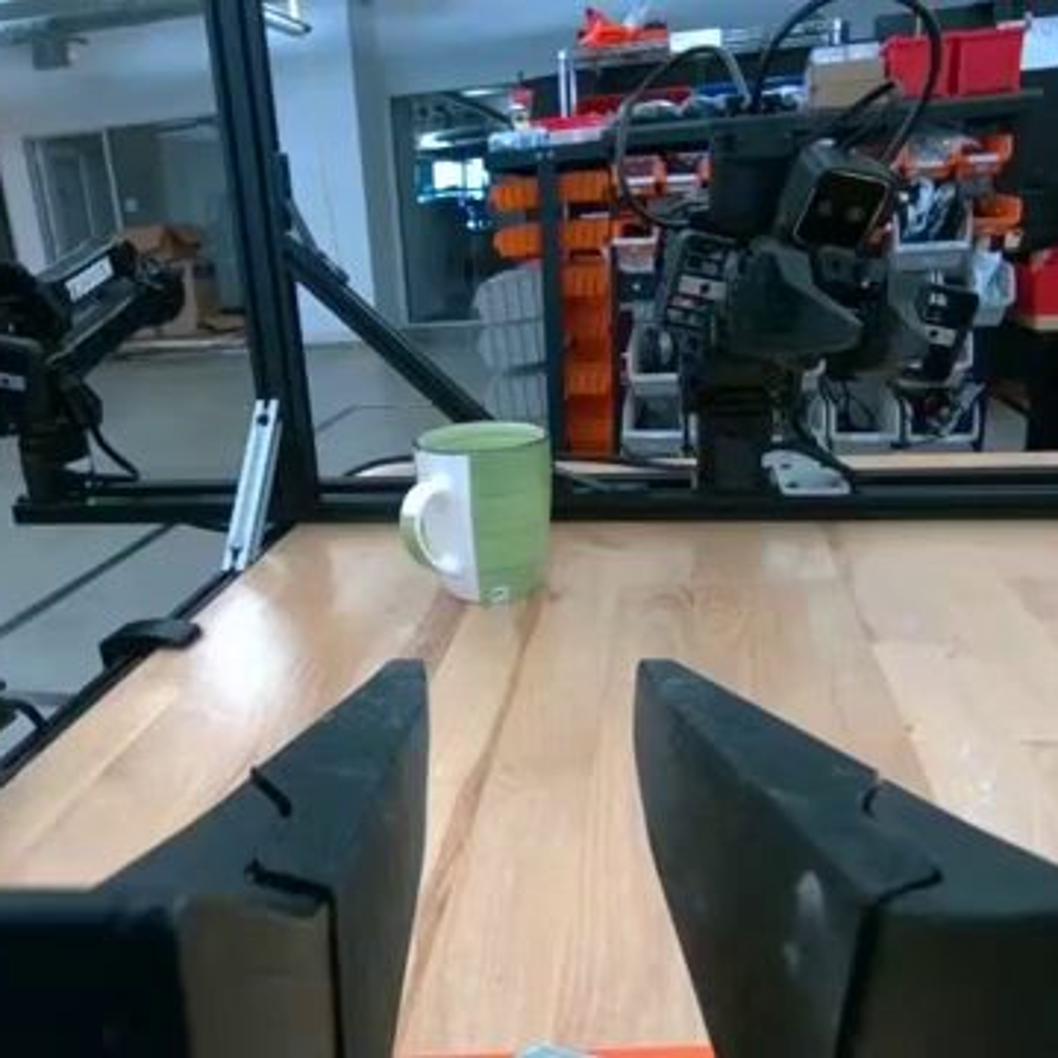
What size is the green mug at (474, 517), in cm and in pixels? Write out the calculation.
Physical size: about 11.2 cm
Edges: (469, 597), (481, 424)
Size in the image = sqrt((481 - 469)^2 + (597 - 424)^2) = 173 px
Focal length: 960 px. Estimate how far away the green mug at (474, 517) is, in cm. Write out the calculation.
Distance = focal length * physical size / size in the image = 960 * 11.2 / 173 = 62.2 cm
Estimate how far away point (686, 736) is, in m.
0.088
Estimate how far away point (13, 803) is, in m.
0.438
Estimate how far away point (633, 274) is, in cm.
255.5
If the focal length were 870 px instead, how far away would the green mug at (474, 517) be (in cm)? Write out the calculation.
Distance = focal length * physical size / size in the image = 870 * 11.2 / 173 = 56.3 cm
